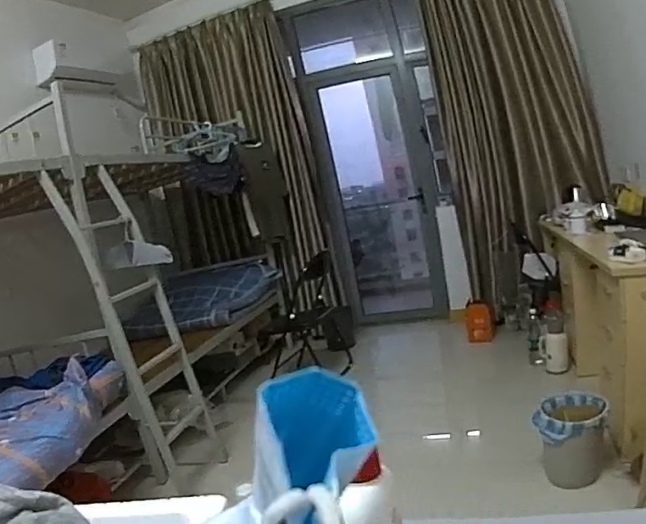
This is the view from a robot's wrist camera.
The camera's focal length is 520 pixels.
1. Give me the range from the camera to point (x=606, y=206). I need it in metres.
Roughly 2.58 m.
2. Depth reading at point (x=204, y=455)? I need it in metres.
2.31 m, roughly.
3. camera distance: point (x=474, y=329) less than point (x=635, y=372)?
No
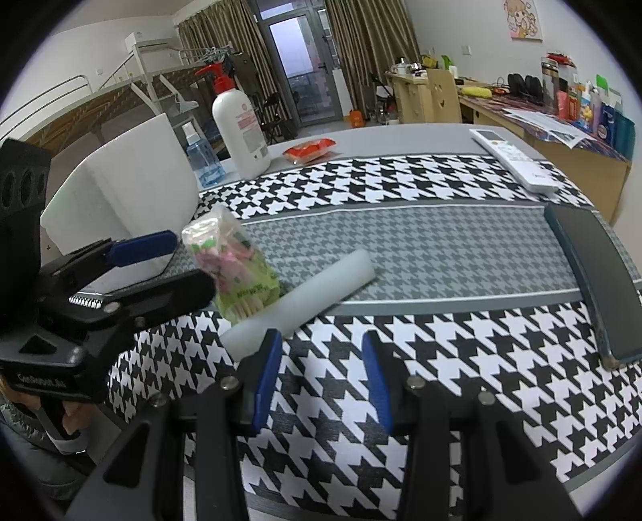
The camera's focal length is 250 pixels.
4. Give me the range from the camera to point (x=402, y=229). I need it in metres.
Roughly 0.19 m.
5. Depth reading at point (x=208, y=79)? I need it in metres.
2.68 m, roughly.
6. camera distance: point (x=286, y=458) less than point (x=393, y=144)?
Yes
